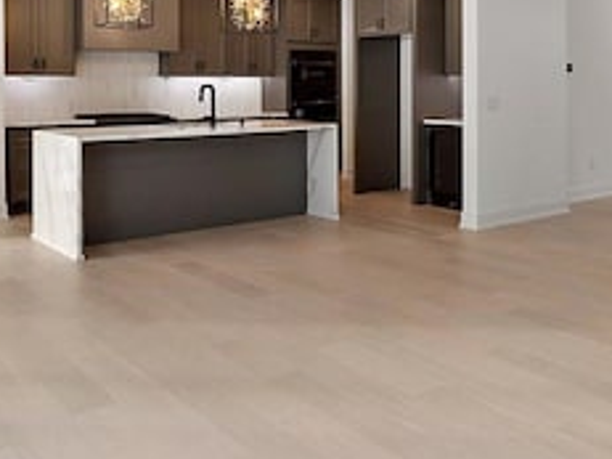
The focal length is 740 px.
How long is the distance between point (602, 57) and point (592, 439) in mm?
6696

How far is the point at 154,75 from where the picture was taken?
9.20 m

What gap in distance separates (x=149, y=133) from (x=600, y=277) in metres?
3.74

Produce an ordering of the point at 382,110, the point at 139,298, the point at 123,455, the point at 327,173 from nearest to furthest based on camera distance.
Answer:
the point at 123,455, the point at 139,298, the point at 327,173, the point at 382,110

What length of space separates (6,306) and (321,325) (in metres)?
1.95

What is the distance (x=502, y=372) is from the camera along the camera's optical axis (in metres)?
3.55

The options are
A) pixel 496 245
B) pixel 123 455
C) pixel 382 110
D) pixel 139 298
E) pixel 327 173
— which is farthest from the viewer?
pixel 382 110

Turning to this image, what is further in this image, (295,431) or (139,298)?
(139,298)

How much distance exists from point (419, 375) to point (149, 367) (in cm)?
128

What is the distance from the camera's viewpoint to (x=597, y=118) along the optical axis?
27.9 ft

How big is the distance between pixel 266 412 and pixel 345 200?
573cm

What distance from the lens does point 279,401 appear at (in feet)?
10.9

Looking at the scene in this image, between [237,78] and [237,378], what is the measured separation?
22.9 ft

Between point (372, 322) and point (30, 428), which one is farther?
point (372, 322)

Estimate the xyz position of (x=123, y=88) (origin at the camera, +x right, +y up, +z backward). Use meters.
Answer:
(-2.16, 1.73, -9.02)

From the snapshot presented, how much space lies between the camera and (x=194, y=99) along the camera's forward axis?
380 inches

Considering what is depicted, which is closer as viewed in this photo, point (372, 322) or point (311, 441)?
point (311, 441)

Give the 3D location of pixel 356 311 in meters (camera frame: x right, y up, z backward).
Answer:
(0.32, -0.46, -4.51)

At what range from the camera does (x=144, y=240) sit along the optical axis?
6644 millimetres

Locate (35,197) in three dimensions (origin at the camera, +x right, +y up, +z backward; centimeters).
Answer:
(-230, 33, -674)

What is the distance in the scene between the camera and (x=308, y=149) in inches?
300

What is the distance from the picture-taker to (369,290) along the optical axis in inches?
195

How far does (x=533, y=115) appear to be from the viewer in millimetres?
7213
